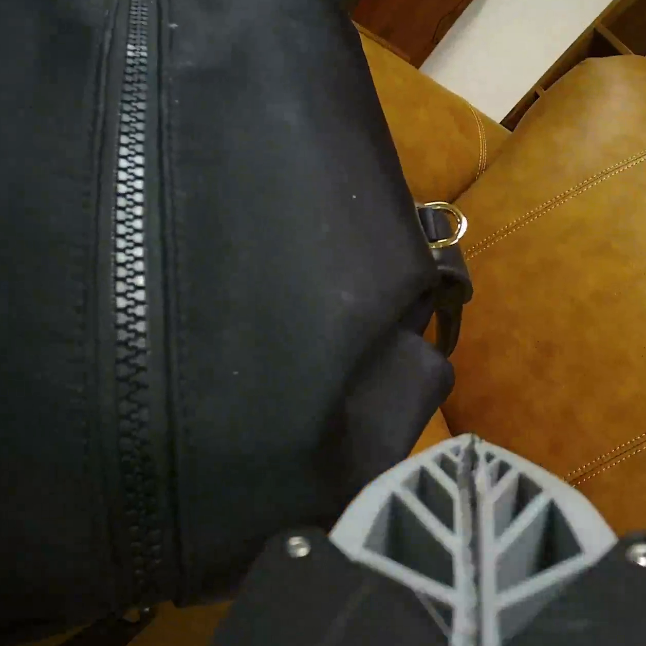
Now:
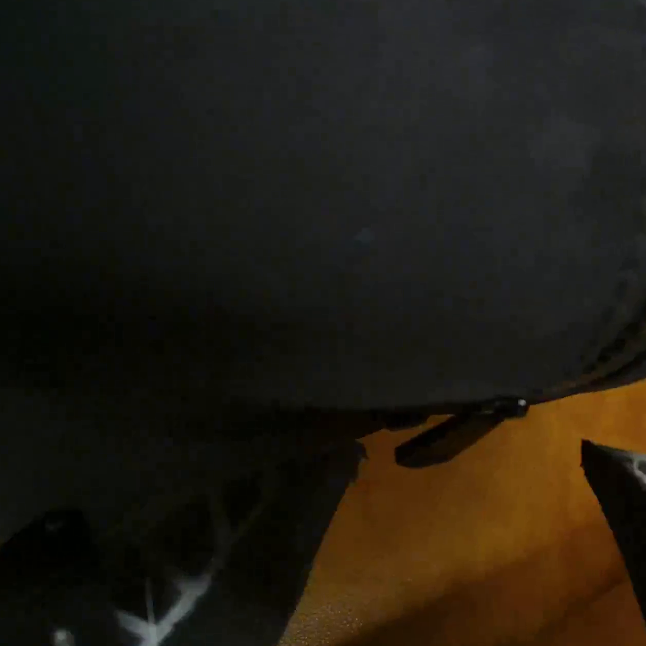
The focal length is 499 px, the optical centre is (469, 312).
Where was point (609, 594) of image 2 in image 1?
out of view
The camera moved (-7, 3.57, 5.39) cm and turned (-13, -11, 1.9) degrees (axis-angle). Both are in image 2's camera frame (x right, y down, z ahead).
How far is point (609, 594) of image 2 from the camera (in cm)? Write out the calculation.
Same point in image 1: out of view, so can't triangulate
Depth by eye ≈ 24.7 cm
